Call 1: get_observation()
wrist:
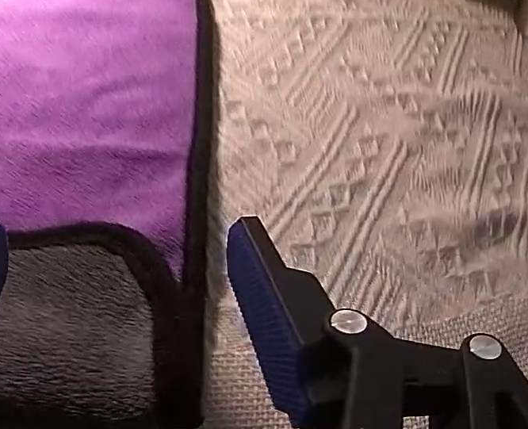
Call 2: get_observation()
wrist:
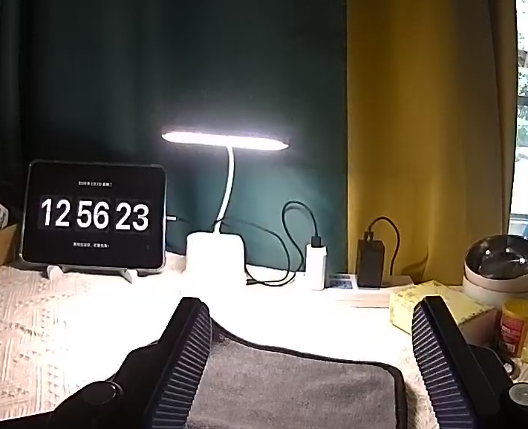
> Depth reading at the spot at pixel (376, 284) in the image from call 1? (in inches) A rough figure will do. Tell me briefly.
About 7 inches from the camera.
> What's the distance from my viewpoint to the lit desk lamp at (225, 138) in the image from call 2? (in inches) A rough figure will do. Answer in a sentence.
The camera is 22 inches from the lit desk lamp at (225, 138) in the image from call 2.
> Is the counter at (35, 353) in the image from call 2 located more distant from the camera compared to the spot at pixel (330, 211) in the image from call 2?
no
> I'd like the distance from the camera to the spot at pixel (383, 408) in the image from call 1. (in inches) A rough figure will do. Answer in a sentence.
It's 3 inches away.
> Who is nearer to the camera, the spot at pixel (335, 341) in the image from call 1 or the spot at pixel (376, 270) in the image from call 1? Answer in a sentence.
The spot at pixel (335, 341) in the image from call 1 is closest.
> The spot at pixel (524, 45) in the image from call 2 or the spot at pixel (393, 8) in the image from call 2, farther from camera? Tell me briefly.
the spot at pixel (524, 45) in the image from call 2
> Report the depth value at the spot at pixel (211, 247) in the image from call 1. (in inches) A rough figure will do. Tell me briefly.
About 7 inches from the camera.
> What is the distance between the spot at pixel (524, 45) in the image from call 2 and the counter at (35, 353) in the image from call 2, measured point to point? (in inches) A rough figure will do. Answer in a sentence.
That's roughly 101 inches.
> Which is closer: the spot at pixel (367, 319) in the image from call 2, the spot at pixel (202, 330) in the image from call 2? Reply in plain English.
Should be the spot at pixel (202, 330) in the image from call 2.
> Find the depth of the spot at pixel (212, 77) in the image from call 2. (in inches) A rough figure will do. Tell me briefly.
About 28 inches.
